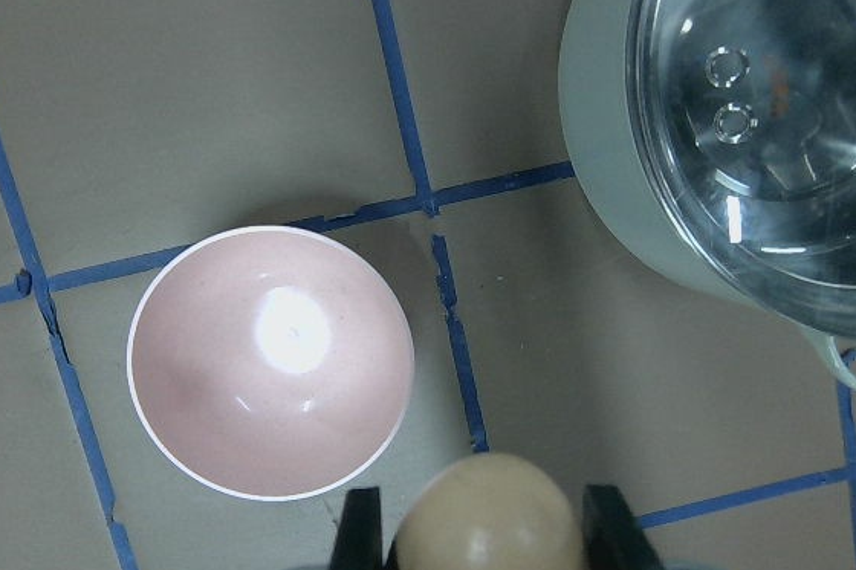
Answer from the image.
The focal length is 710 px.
[INFO] the pink bowl at pixel (271, 358) breadth: 15 cm.
[INFO] foreground pick, the pink bowl at pixel (271, 358) vs the tan egg at pixel (488, 543): The tan egg.
[INFO] real distance the tan egg at pixel (488, 543) to the pink bowl at pixel (271, 358): 31 cm.
